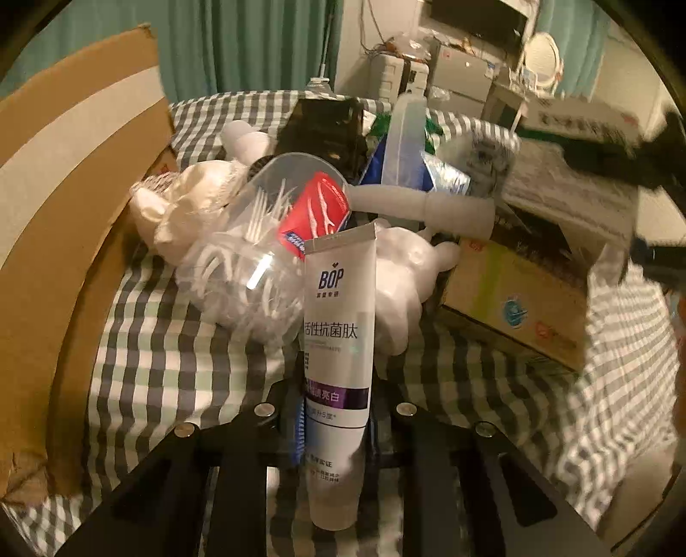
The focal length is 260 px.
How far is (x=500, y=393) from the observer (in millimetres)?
146

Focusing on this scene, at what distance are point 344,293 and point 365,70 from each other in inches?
76.09

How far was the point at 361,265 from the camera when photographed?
0.08 m

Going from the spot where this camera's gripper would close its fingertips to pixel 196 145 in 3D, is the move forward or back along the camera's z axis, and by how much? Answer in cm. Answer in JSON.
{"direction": "forward", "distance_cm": 14.6}

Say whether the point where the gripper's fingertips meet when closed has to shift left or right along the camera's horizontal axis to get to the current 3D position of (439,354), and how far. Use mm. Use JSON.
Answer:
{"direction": "right", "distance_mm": 70}

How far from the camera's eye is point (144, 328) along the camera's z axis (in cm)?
15.1

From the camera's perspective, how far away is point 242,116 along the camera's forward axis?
1.004 feet

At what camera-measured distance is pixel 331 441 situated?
0.08 m

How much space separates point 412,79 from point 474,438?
1.63 meters

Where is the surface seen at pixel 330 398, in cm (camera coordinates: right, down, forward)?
(-0.1, 3.5, 8.3)

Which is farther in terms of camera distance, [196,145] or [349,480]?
[196,145]

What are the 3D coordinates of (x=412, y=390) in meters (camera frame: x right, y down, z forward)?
(0.048, 0.059, 0.146)

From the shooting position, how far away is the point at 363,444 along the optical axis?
81 millimetres

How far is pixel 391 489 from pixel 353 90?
2.00m

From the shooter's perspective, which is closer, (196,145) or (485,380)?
(485,380)

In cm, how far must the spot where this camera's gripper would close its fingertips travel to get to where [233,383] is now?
6.2

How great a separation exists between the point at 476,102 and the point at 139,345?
1870 mm

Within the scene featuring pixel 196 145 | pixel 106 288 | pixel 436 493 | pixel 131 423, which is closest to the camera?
pixel 436 493

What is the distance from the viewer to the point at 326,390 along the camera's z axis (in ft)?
0.28

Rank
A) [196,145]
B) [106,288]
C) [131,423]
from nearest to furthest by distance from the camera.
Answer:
[131,423], [106,288], [196,145]

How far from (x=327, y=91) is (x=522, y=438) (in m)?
1.55

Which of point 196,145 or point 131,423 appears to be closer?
point 131,423

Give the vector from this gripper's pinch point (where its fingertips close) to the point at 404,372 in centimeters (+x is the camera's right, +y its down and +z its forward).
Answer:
(4.4, 1.4, 2.2)

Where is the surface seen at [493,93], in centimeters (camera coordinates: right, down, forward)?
(106.9, -133.4, 113.0)

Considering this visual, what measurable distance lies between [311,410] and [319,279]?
0.153ft

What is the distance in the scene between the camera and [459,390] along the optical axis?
5.79 inches

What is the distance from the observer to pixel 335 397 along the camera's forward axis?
0.08 m
